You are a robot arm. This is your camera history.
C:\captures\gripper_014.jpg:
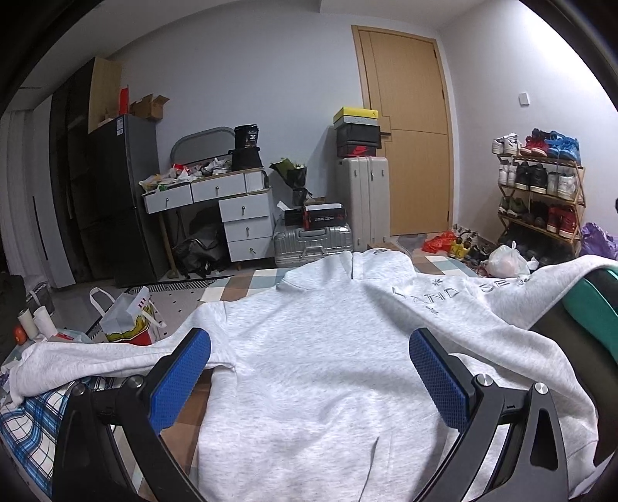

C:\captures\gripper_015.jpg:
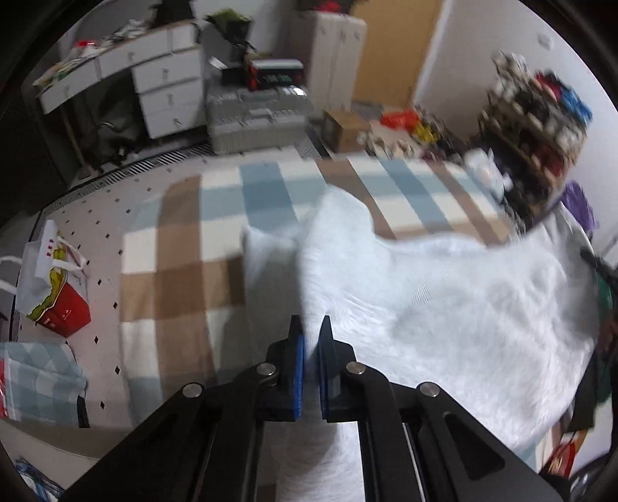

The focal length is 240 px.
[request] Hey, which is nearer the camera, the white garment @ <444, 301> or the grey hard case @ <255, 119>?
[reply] the white garment
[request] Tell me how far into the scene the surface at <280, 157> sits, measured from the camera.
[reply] approx. 41.2 in
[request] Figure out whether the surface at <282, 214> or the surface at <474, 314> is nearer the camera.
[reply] the surface at <474, 314>
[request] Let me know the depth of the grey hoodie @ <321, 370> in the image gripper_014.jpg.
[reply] approx. 11.1 in
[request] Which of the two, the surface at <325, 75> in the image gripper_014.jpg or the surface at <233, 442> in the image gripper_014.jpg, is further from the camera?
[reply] the surface at <325, 75> in the image gripper_014.jpg
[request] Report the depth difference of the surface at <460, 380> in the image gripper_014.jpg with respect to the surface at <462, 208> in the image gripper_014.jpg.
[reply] approx. -72.0 in
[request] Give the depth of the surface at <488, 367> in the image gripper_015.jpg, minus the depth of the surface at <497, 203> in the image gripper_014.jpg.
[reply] -47.9 in
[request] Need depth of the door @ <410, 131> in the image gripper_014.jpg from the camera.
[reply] approx. 67.1 in
